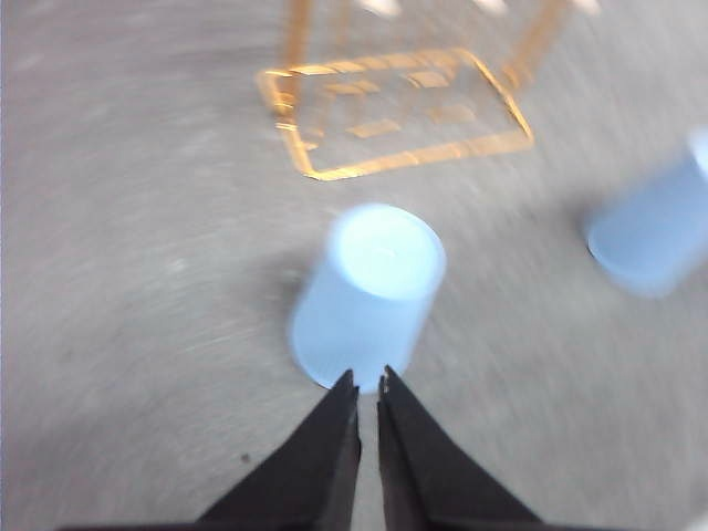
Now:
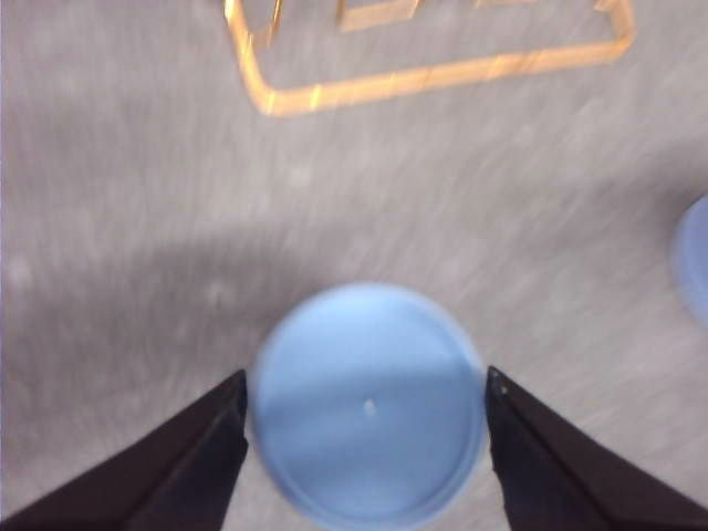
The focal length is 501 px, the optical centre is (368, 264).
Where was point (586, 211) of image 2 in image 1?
[522, 227]
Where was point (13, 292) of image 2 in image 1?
[178, 277]
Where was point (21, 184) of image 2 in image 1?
[179, 221]
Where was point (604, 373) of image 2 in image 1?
[553, 320]
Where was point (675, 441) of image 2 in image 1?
[615, 363]
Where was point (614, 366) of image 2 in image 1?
[559, 315]
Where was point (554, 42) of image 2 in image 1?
[483, 139]
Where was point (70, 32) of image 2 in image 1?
[203, 147]
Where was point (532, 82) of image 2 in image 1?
[473, 160]
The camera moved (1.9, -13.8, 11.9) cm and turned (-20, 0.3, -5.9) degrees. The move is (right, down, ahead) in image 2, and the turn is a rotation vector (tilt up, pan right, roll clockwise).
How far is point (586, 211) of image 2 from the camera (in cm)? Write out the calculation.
In image 1: (522, 227)
Lens distortion: small
Corrected for the turn = (522, 227) rotated by (20, -0.3, 5.9) degrees = (545, 57)
Disparity in y = 57 - 211 = -154 px
Pixels from centre = 57 - 264 = -207 px
Depth = (focal length * move down - pixels from centre * move ahead) / disparity = (501 * (-13.8) - (-207) * 11.9) / (-154) = (-6913.8 - (-2463.3)) / (-154) = -4450.5 / (-154) = 28.9 cm
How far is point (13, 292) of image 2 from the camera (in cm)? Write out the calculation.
In image 1: (178, 277)
Lens distortion: small
Corrected for the turn = (178, 277) rotated by (20, -0.3, 5.9) degrees = (172, 75)
Disparity in y = 75 - 292 = -217 px
Pixels from centre = 75 - 264 = -189 px
Depth = (focal length * move down - pixels from centre * move ahead) / disparity = (501 * (-13.8) - (-189) * 11.9) / (-217) = (-6913.8 - (-2249.1)) / (-217) = -4664.7 / (-217) = 21.5 cm
